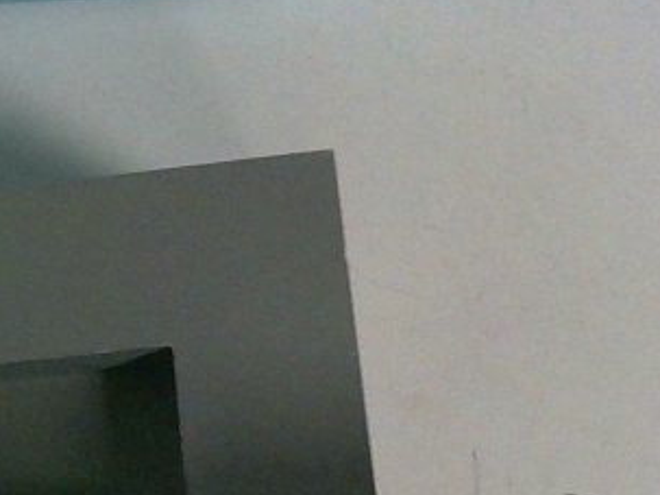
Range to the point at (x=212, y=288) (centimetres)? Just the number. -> 8.7
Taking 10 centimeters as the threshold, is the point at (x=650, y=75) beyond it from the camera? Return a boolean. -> true
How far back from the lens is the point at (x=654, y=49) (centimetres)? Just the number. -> 19.3
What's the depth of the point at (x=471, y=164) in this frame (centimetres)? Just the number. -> 18.6
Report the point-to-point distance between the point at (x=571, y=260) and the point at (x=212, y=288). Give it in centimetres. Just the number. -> 11.2
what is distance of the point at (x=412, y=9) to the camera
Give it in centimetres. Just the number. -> 19.4
